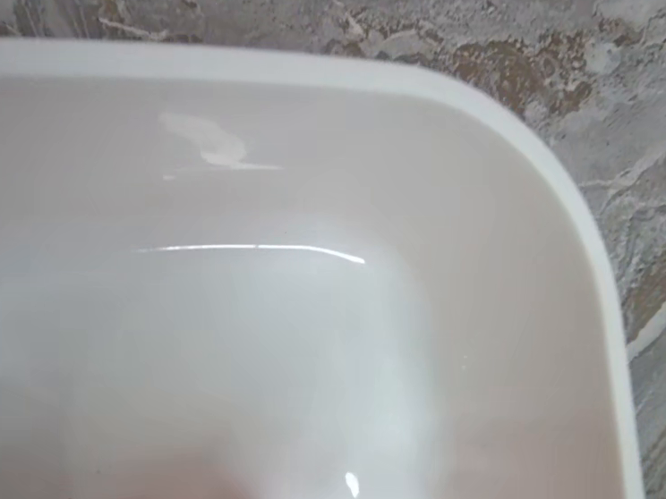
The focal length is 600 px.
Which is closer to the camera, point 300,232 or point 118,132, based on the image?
point 118,132

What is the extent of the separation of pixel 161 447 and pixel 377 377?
6.2cm

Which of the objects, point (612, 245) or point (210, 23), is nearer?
point (210, 23)

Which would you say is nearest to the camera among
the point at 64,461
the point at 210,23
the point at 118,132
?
the point at 118,132

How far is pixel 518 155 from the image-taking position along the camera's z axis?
127 mm

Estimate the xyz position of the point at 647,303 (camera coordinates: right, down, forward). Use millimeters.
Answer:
(115, 20, 222)

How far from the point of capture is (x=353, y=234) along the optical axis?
6.59 inches

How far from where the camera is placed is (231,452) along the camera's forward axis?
0.152m

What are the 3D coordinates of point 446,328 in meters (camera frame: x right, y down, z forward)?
(0.031, 0.021, 0.163)

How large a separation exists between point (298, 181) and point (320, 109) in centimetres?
2.5

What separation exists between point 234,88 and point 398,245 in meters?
0.070

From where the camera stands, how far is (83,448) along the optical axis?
0.459 feet

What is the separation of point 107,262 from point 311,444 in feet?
0.227

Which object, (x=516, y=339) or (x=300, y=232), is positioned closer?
(x=516, y=339)

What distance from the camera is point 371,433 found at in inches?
6.54

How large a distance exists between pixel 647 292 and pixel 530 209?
12.0 centimetres

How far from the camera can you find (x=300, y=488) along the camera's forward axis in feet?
0.511

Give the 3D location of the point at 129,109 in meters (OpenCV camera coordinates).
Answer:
(-0.035, -0.021, 0.107)

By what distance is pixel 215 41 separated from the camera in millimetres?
180

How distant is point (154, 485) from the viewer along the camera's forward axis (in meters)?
0.143

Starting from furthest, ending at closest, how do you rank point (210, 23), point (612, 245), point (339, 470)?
point (612, 245) → point (210, 23) → point (339, 470)

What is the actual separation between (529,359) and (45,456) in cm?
11.7

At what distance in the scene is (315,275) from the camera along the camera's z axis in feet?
0.554
